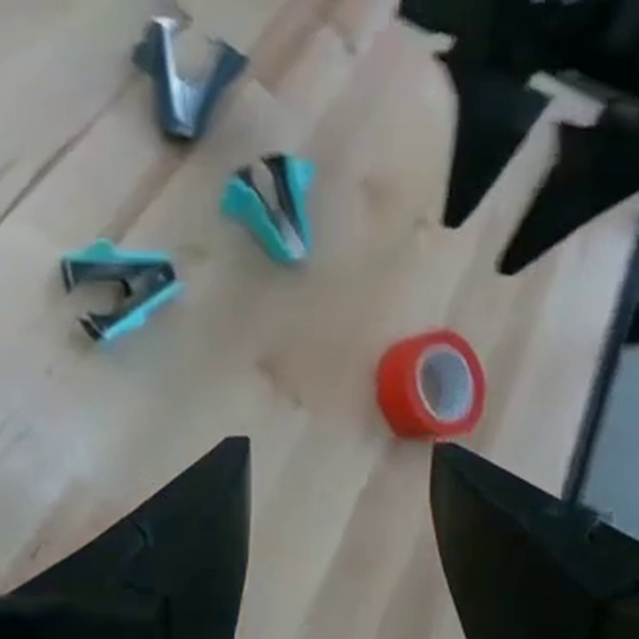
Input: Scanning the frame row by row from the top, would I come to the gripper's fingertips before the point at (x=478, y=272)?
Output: No.
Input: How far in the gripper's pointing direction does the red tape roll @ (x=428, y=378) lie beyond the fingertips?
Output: 26.1 cm more.
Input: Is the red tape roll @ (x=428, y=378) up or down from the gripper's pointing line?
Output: Move down.
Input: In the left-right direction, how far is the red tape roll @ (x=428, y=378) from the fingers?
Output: Close to 7.6 cm to the right.
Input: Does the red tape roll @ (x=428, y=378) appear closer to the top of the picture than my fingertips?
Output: Yes.
